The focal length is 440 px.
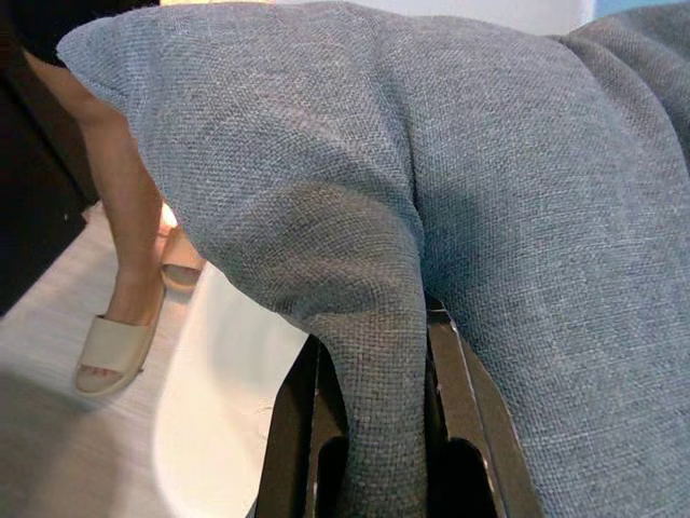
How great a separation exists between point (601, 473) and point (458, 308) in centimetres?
4.2

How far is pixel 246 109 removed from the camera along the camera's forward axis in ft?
0.321

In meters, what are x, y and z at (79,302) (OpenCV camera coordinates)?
(-0.528, 0.088, 0.851)

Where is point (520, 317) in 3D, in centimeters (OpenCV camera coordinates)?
(3.7, 1.3, 9.5)

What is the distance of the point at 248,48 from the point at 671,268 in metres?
0.117

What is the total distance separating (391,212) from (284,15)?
0.216ft

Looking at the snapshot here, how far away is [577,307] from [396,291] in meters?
0.047

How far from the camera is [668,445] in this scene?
92 millimetres

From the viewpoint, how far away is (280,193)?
91 mm

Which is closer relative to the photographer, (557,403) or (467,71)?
(557,403)

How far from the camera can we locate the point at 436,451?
65 mm

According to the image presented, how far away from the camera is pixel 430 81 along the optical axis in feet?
0.373

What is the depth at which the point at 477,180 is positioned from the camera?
10.4 centimetres

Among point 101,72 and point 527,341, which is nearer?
point 527,341

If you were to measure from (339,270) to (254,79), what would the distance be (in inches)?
2.12

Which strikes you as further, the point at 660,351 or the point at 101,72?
the point at 101,72

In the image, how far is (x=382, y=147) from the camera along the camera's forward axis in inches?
3.88

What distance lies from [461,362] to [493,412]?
0.035 ft

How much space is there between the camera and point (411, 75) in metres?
0.114

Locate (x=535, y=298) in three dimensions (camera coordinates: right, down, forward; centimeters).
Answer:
(4.1, 0.9, 9.6)

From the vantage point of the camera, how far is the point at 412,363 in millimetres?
70
